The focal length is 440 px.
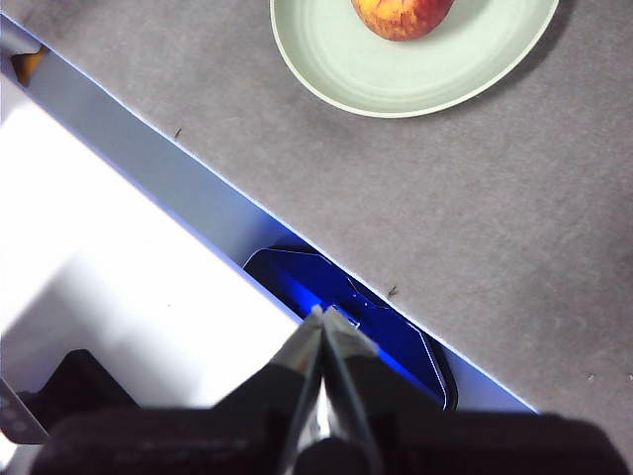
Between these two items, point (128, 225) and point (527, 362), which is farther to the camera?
point (128, 225)

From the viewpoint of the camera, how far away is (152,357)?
37.7 centimetres

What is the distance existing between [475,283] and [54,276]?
1.199 ft

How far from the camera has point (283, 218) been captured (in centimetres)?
33.5

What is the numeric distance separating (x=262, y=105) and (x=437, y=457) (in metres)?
0.333

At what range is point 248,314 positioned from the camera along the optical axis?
1.187 feet

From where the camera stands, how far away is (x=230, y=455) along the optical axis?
53mm

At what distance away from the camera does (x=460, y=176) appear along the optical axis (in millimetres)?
303

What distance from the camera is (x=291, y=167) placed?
339mm

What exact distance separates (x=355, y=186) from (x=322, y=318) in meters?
0.209

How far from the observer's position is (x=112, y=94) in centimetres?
39.3

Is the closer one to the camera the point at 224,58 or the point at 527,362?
the point at 527,362

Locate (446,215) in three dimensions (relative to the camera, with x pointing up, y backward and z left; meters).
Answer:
(0.014, -0.302, -0.083)

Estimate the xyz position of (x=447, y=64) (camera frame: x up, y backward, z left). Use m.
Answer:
(0.120, -0.312, -0.086)

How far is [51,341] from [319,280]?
59.6 centimetres

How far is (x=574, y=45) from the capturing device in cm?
29.3

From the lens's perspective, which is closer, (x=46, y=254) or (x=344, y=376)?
(x=344, y=376)

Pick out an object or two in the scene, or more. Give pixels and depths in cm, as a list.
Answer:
- plate (396, 78): 32.2 cm
- apple (400, 15): 28.0 cm
